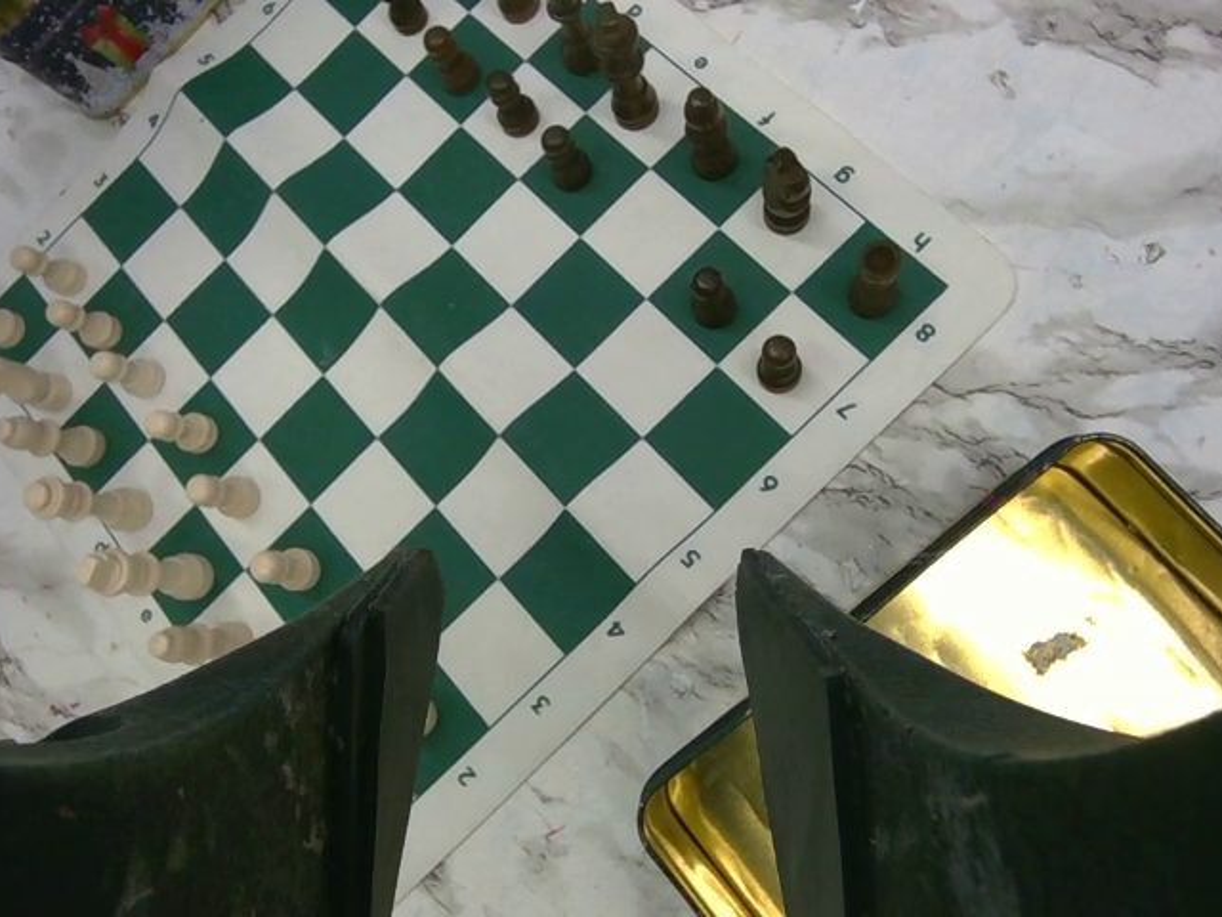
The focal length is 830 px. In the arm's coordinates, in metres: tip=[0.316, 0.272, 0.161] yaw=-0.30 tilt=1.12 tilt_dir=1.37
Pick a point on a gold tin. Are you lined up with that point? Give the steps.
Gold tin: at (1089, 600)
Going straight down, the gripper lands at: (685, 611)
Gap right in the picture ≈ 0.127 m
Gap up in the picture ≈ 0.000 m
Picture right, in the arm's axes = (cos(yaw), sin(yaw)) = (cos(-0.30), sin(-0.30)) = (0.955, -0.296)
Picture up, in the arm's axes = (-sin(yaw), cos(yaw)) = (0.296, 0.955)
Move = gap right × picture right + gap up × picture up = 0.127 × (0.955, -0.296) + 0.000 × (0.296, 0.955) = (0.121, -0.038) m
Target = tip + move = (0.316, 0.272) + (0.121, -0.038) = (0.437, 0.234) m
Length of the move = √(0.121² + (-0.038)²) = 0.127 m
Lined up (within 0.02 m)? 0.127 ≥ 0.02, so no
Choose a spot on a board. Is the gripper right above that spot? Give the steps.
Board: at (443, 354)
Going straight down, the gripper lands at: (685, 611)
Gap right in the picture ≈ -0.090 m
Gap up in the picture ≈ 0.098 m
Picture right, in the arm's axes = (cos(yaw), sin(yaw)) = (cos(-0.30), sin(-0.30)) = (0.955, -0.296)
Picture up, in the arm's axes = (-sin(yaw), cos(yaw)) = (0.296, 0.955)
Move = gap right × picture right + gap up × picture up = -0.090 × (0.955, -0.296) + 0.098 × (0.296, 0.955) = (-0.057, 0.120) m
Target = tip + move = (0.316, 0.272) + (-0.057, 0.120) = (0.259, 0.392) m
Length of the move = √((-0.057)² + 0.120²) = 0.133 m
Lined up (within 0.02 m)? 0.133 ≥ 0.02, so no
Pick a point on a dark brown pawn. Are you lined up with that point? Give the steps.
Dark brown pawn: at (516, 109)
Going straight down, the gripper lands at: (685, 611)
Gap right in the picture ≈ -0.058 m
Gap up in the picture ≈ 0.191 m
Picture right, in the arm's axes = (cos(yaw), sin(yaw)) = (cos(-0.30), sin(-0.30)) = (0.955, -0.296)
Picture up, in the arm's axes = (-sin(yaw), cos(yaw)) = (0.296, 0.955)
Move = gap right × picture right + gap up × picture up = -0.058 × (0.955, -0.296) + 0.191 × (0.296, 0.955) = (0.001, 0.200) m
Target = tip + move = (0.316, 0.272) + (0.001, 0.200) = (0.317, 0.472) m
Length of the move = √(0.001² + 0.200²) = 0.200 m
Lined up (within 0.02 m)? 0.200 ≥ 0.02, so no
